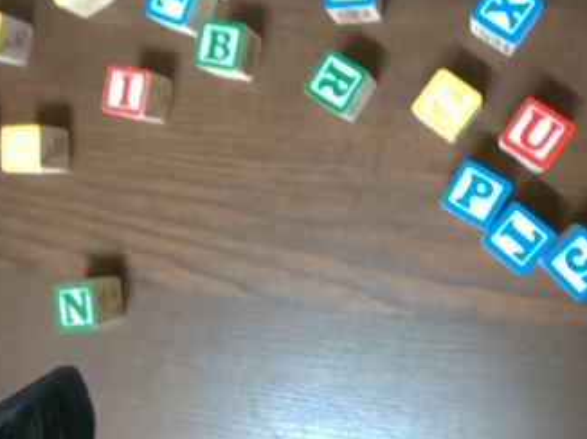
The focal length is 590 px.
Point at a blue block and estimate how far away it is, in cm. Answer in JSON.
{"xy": [519, 236], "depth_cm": 32.1}
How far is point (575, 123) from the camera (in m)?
0.346
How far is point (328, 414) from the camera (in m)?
0.371
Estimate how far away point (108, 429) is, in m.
0.402
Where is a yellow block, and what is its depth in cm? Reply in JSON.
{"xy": [447, 105], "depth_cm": 33.2}
